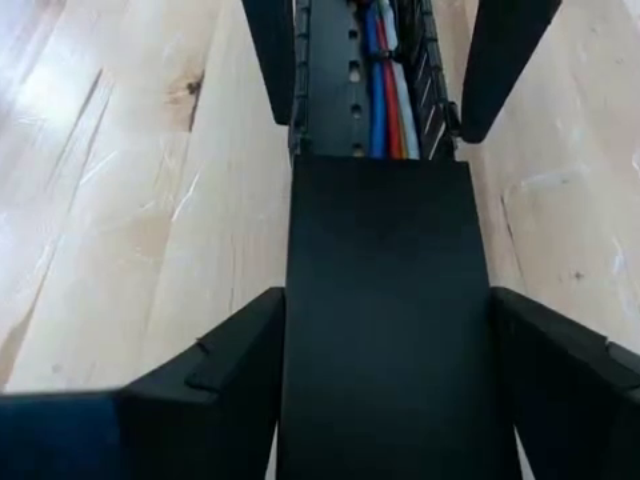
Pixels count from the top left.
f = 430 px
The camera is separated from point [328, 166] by 11.6 cm.
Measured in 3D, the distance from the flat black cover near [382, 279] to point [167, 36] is 19.4 cm.
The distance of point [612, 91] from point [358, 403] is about 18.8 cm.
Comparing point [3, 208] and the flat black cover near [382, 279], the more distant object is point [3, 208].
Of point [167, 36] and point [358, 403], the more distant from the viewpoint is point [167, 36].
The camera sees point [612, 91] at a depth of 18.5 cm.
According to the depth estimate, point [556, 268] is 14.9 cm from the camera.
